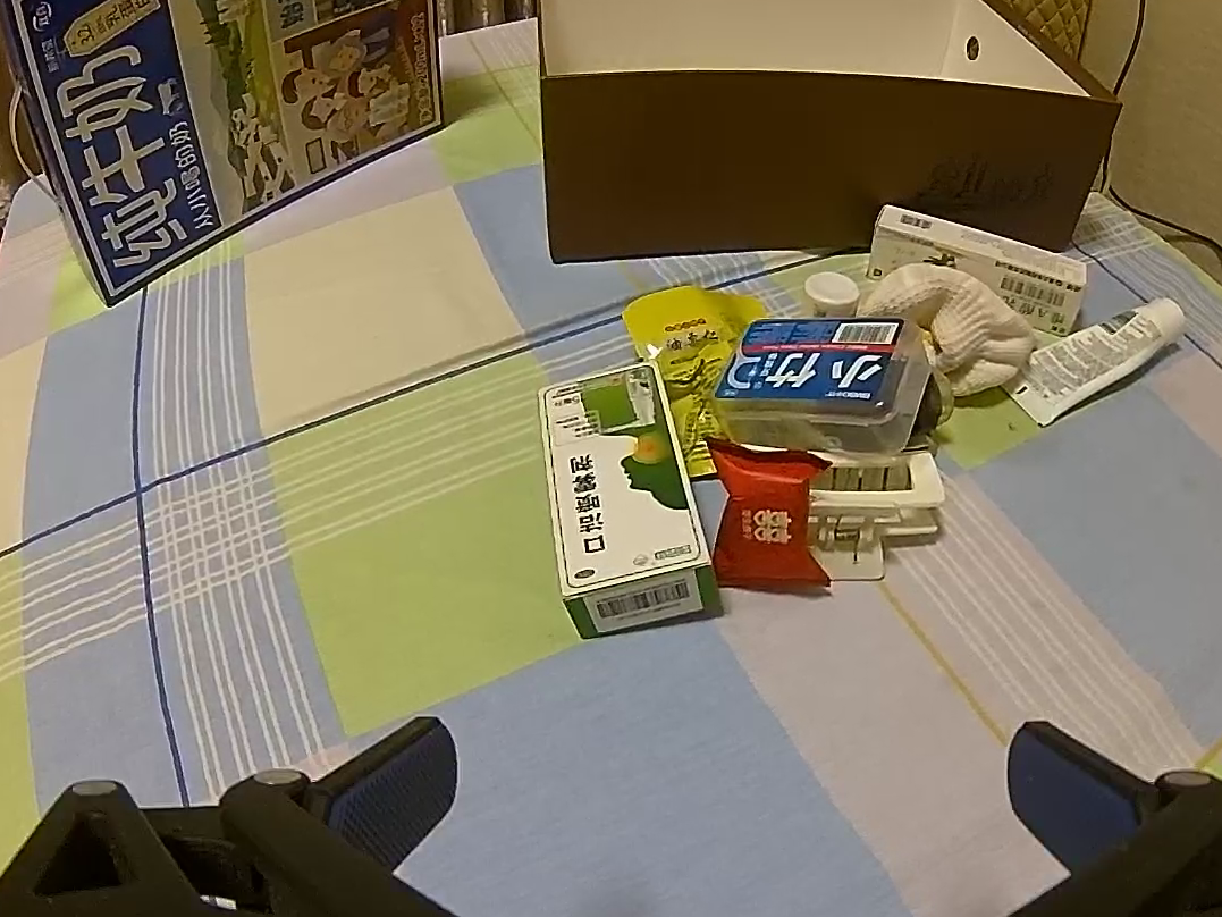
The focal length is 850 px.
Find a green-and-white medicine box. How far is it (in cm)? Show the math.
Location: (630, 502)
Edge pixels: (550, 513), (690, 482)
Span in the image = √((690 − 550)² + (513 − 482)²) = 143 px
Real span ≈ 5.5 cm
Depth = focal length × real span / span in the image = 850 × 5.5 / 143 = 32.7 cm
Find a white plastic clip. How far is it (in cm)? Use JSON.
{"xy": [873, 502], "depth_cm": 33.4}
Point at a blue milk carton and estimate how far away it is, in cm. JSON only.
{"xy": [221, 65], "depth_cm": 38.0}
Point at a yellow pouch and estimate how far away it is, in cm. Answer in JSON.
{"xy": [680, 335], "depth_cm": 39.6}
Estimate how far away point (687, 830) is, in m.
0.278
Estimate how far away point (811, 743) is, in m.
0.302
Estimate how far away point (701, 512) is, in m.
0.364
